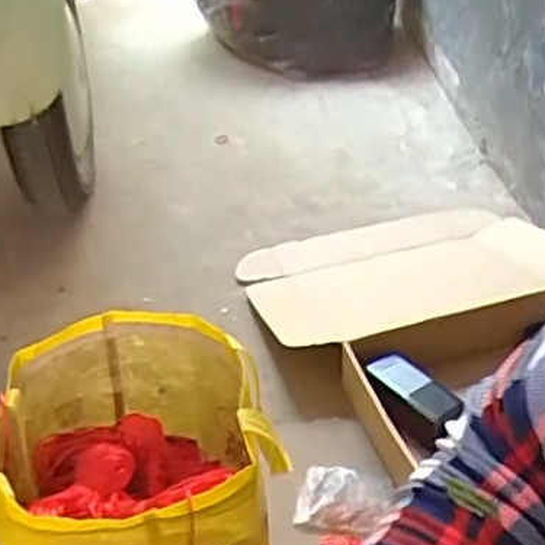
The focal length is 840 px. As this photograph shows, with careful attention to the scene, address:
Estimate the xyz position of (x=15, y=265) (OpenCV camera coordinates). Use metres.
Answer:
(-0.362, -0.010, 1.201)

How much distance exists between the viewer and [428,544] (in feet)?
1.148

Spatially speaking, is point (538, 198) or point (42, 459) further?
point (538, 198)

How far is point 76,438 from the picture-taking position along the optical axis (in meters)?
0.845

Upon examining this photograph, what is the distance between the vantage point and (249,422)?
706mm

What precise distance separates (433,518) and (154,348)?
19.70 inches

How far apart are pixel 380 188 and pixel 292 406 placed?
1.715 ft

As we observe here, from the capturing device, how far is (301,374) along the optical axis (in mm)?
1031

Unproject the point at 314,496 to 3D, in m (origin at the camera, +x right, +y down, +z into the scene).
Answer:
(0.047, 0.249, 0.927)

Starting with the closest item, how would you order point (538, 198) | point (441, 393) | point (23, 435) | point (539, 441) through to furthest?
point (539, 441) < point (23, 435) < point (441, 393) < point (538, 198)

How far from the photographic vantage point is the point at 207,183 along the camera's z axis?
1.433 meters

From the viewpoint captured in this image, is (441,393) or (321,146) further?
(321,146)

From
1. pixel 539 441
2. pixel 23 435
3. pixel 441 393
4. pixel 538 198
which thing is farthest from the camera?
pixel 538 198

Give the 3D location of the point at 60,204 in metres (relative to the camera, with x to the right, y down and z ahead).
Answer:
(-0.363, -0.117, 1.462)

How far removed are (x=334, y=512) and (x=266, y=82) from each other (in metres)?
0.977

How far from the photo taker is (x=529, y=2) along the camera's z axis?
1261 mm

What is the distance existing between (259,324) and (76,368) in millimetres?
335

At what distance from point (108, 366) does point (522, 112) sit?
0.796 meters

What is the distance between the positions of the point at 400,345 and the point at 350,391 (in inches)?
3.34

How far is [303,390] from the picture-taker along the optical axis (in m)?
1.031

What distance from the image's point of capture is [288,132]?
5.046 feet

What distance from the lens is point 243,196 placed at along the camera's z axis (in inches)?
54.78

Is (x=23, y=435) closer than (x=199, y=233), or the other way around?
(x=23, y=435)
